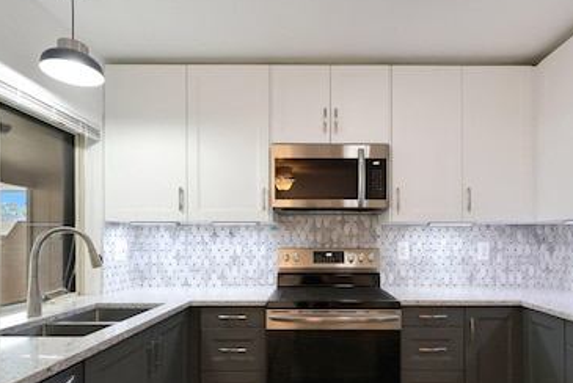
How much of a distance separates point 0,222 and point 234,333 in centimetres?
124

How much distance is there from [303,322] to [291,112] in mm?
1319

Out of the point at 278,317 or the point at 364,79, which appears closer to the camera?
the point at 278,317

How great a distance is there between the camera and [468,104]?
256 cm

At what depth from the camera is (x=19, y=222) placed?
2135mm

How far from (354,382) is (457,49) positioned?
2.08 m

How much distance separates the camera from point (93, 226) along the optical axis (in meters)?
2.61

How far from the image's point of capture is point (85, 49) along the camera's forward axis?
5.98ft

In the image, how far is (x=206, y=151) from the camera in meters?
2.64

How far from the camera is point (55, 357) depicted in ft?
3.83

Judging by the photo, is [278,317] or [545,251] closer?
[278,317]

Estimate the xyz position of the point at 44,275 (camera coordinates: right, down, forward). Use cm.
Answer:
(-135, 49, 232)

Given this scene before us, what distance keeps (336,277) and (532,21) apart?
1.86m

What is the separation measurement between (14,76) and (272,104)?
1.31m

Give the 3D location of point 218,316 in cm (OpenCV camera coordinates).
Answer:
(-38, 72, 223)

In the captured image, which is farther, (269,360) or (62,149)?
(62,149)

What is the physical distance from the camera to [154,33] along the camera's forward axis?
2.43 metres

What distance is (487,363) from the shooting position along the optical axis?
2.06m

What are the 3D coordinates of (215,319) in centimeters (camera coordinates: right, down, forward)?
(-39, 74, 223)

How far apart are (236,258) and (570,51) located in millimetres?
2370

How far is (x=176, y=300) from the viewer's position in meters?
2.25
